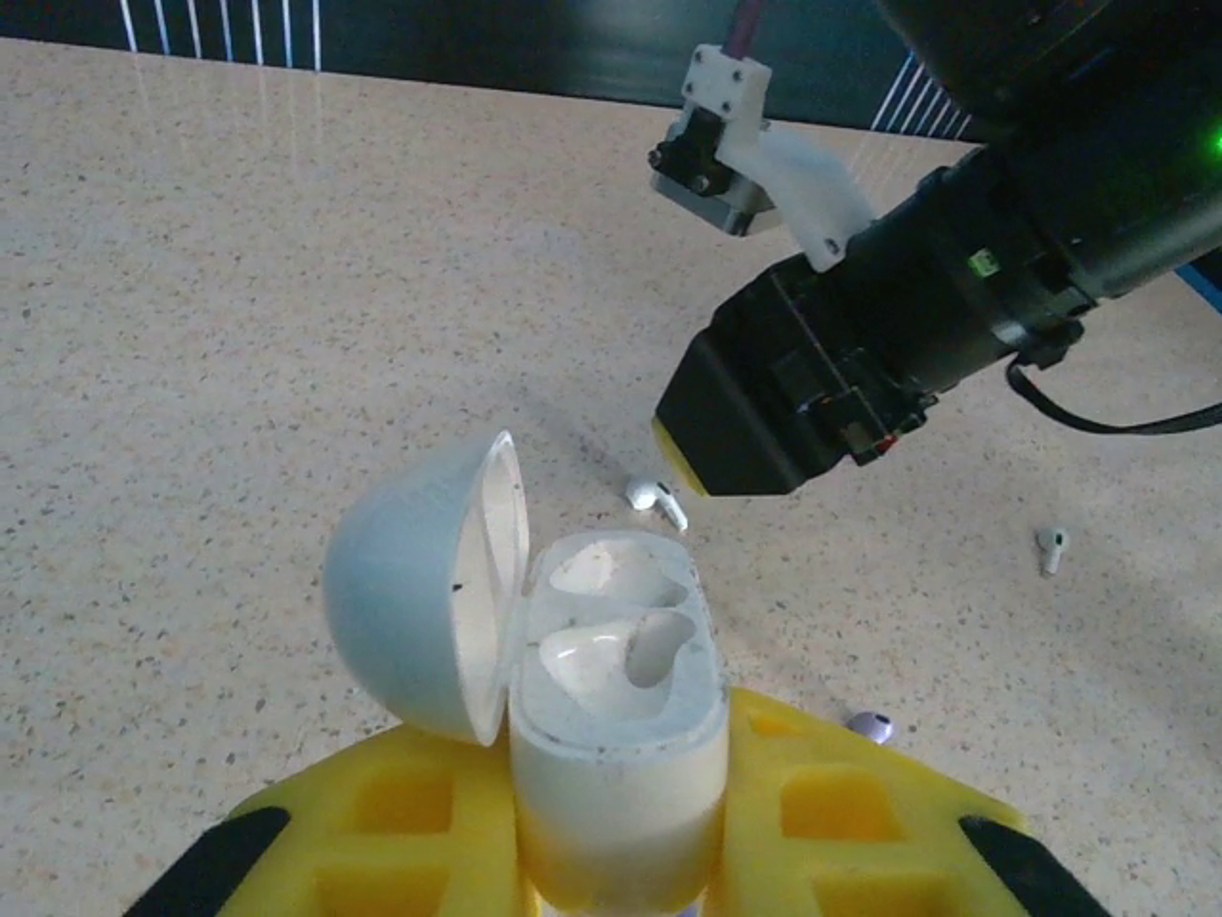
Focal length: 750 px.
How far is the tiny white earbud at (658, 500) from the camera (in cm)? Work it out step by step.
Actual size ≈ 2.9 cm
Opposite edges: (627, 486), (684, 512)
Size in the image = √((684 - 627)² + (512 - 486)²) = 63 px
Distance = focal length × actual size / size in the image = 750 × 2.9 / 63 = 34.5 cm
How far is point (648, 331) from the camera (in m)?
0.434
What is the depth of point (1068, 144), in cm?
17.9
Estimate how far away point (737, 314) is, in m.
0.234
